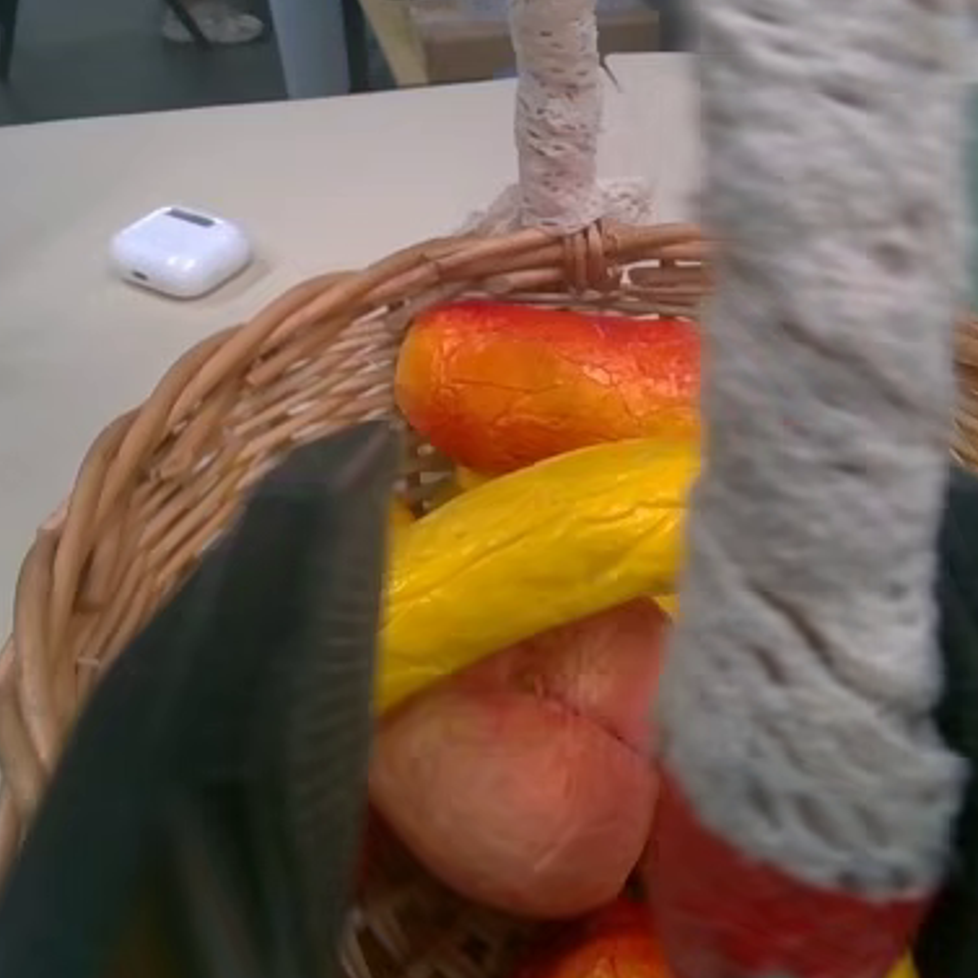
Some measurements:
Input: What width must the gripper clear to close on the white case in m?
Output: 0.056 m
